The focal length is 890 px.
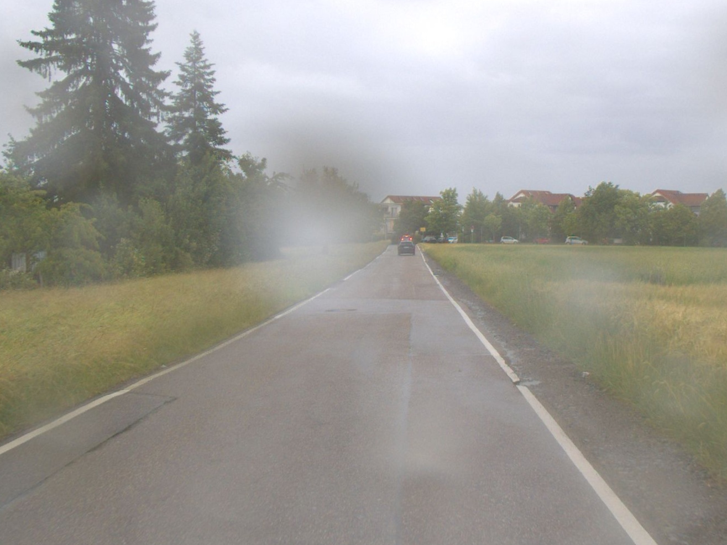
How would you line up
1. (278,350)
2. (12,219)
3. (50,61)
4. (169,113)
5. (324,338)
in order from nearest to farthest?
(278,350)
(324,338)
(12,219)
(50,61)
(169,113)

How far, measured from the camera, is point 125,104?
53.3m

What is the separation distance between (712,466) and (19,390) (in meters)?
6.12

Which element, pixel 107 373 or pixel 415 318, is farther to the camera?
pixel 415 318

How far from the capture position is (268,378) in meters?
10.7

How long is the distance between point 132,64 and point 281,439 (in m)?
49.2

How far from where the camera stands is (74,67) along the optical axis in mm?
53487

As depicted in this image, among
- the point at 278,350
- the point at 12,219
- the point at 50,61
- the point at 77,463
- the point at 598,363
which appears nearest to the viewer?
the point at 77,463

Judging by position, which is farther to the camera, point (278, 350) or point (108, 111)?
point (108, 111)

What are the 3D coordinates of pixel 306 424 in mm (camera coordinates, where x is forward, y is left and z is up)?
(7823, 494, -1251)

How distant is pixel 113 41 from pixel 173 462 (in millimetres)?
49323

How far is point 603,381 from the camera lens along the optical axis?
963 centimetres

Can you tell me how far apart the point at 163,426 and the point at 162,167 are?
48626mm

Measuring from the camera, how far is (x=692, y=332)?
9209mm

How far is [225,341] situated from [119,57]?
138 feet

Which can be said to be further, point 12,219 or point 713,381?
point 12,219

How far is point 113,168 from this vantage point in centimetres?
5264

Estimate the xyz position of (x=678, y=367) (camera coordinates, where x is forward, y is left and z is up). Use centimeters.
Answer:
(815, -293, -84)

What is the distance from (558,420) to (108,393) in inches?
207

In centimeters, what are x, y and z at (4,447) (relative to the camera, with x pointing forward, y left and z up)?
(760, 293, -136)

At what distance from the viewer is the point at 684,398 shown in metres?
7.24

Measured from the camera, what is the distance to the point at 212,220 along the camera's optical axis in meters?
52.3

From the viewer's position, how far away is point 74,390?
977 centimetres
